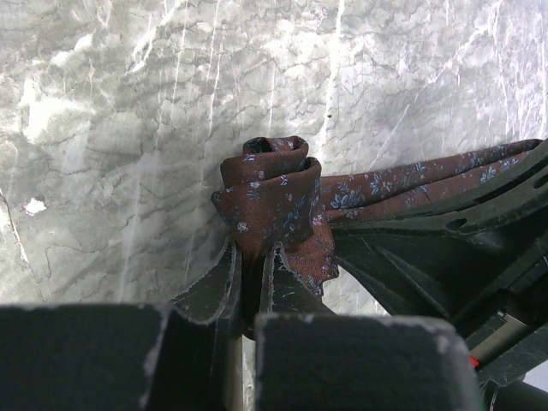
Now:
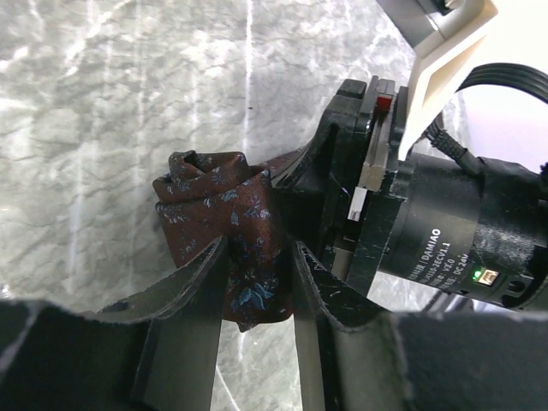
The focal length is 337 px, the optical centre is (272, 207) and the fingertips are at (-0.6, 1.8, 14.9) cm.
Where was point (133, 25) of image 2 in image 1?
[212, 11]
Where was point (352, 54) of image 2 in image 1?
[444, 54]
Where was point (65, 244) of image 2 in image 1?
[115, 272]
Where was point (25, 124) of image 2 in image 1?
[81, 130]
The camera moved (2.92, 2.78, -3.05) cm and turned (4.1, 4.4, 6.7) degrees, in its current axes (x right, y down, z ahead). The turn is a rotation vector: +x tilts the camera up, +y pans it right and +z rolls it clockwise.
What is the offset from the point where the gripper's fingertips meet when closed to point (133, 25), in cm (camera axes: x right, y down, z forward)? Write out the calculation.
Same point in image 1: (212, 11)
Lens distortion: small
Without the rotation = (212, 11) rotated by (-4.1, -4.4, -6.7) degrees = (167, 48)
Shift in x = 167 − 133 = 34 px
Pixels from centre = 167 − 272 = -105 px
Depth = (focal length × move right − pixels from centre × move ahead) / shift = (337 × 2.92 − (-105) × (-3.05)) / 34 = (984.04 − 320.25) / 34 = 663.79 / 34 = 19.5 cm
Right of the camera ≈ -8.2 cm
Down from the camera ≈ -10.7 cm
From the fingertips = (right, down, depth) − fingertips = (-8.2, -10.7, 19.5) − (-0.6, 1.8, 14.9) = (-7.6, -12.5, 4.6) cm
Between the fingers? no
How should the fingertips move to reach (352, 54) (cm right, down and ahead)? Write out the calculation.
Same point in image 1: (444, 54)
Lens distortion: small
Without the rotation = (444, 54) rotated by (-4.1, -4.4, -6.7) degrees = (392, 70)
Shift in x = 392 − 352 = 40 px
Pixels from centre = 392 − 272 = 120 px
Depth = (focal length × move right − pixels from centre × move ahead) / shift = (337 × 2.92 − 120 × (-3.05)) / 40 = (984.04 − (-366)) / 40 = 1350.04 / 40 = 33.8 cm
Right of the camera ≈ 8.1 cm
Down from the camera ≈ -15.6 cm
From the fingertips = (right, down, depth) − fingertips = (8.1, -15.6, 33.8) − (-0.6, 1.8, 14.9) = (8.7, -17.4, 18.9) cm
Between the fingers? no
